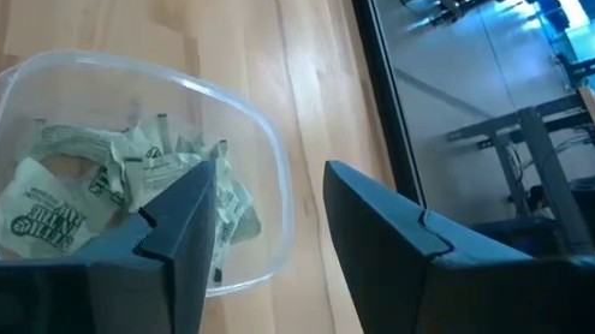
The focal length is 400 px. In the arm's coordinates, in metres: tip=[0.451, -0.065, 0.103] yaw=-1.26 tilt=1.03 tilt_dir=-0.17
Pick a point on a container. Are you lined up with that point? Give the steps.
Container: pixel (93, 89)
Going straight down, the gripper lands at: (119, 244)
Error right in the picture ≈ -0.028 m
Error up in the picture ≈ 0.075 m
Picture right, in the arm's axes = (cos(yaw), sin(yaw)) = (cos(-1.26), sin(-1.26)) = (0.306, -0.952)
Picture up, in the arm's axes = (-sin(yaw), cos(yaw)) = (0.952, 0.306)
Move = error right × picture right + error up × picture up = -0.028 × (0.306, -0.952) + 0.075 × (0.952, 0.306) = (0.063, 0.050) m
Goal = tip + move = (0.451, -0.065) + (0.063, 0.050) = (0.514, -0.015) m
Distance to move = √(0.063² + 0.050²) = 0.080 m
Lined up (within 0.02 m)? 0.080 ≥ 0.02, so no
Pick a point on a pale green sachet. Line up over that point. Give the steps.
Pale green sachet: pixel (40, 226)
Going straight down, the gripper lands at: (119, 244)
Error right in the picture ≈ -0.040 m
Error up in the picture ≈ 0.001 m
Picture right, in the arm's axes = (cos(yaw), sin(yaw)) = (cos(-1.26), sin(-1.26)) = (0.306, -0.952)
Picture up, in the arm's axes = (-sin(yaw), cos(yaw)) = (0.952, 0.306)
Move = error right × picture right + error up × picture up = -0.040 × (0.306, -0.952) + 0.001 × (0.952, 0.306) = (-0.011, 0.038) m
Goal = tip + move = (0.451, -0.065) + (-0.011, 0.038) = (0.440, -0.027) m
Distance to move = √((-0.011)² + 0.038²) = 0.040 m
Lined up to begin with (within 0.02 m)? 0.040 ≥ 0.02, so no
